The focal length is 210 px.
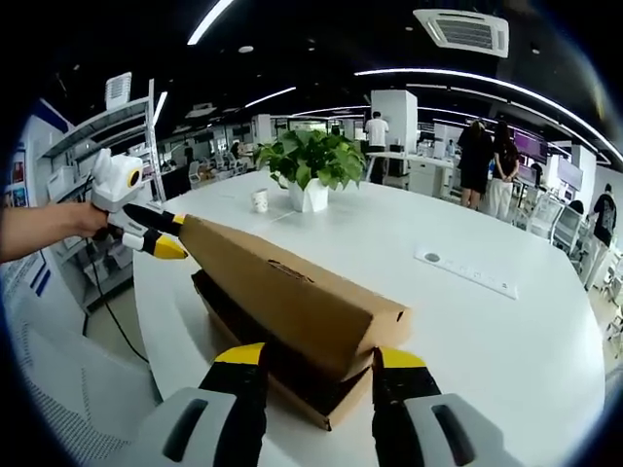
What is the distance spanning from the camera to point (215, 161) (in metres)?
5.31

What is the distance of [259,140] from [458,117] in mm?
6448

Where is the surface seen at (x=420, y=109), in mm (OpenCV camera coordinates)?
(3274, -4556, 4901)

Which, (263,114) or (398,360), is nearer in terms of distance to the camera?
(398,360)

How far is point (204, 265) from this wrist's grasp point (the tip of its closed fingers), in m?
0.14

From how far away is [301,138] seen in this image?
52.6 centimetres

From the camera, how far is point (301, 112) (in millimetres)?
5529

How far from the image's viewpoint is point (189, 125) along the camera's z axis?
15.190ft

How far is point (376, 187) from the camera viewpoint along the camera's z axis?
41.28 inches

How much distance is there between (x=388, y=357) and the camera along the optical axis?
87mm

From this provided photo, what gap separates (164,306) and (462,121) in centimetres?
754.3

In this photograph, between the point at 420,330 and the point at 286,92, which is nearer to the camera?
the point at 420,330

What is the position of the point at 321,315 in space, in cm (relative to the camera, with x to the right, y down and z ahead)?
(0.1, 3.2, 9.6)

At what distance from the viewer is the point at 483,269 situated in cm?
39.8

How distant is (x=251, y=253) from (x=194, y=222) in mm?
145

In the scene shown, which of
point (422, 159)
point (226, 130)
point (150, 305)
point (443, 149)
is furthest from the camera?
point (226, 130)

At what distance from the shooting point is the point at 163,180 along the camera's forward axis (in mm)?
1886

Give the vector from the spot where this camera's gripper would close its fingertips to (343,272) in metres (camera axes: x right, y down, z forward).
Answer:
(0.040, -0.008, 0.299)

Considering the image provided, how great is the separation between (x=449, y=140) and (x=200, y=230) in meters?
6.60

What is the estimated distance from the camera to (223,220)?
727 mm

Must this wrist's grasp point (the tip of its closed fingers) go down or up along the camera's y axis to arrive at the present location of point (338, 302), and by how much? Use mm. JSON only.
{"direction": "up", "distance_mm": 31}

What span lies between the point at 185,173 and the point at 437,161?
3.71m

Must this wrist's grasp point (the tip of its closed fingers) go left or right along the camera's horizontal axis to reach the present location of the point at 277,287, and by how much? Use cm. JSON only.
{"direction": "left", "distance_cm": 3.5}

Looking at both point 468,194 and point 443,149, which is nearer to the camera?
point 468,194

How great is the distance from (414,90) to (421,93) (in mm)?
314

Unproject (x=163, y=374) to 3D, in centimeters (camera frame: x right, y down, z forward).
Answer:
(-24.5, 19.5, 20.9)

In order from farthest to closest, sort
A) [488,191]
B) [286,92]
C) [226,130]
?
[226,130]
[286,92]
[488,191]
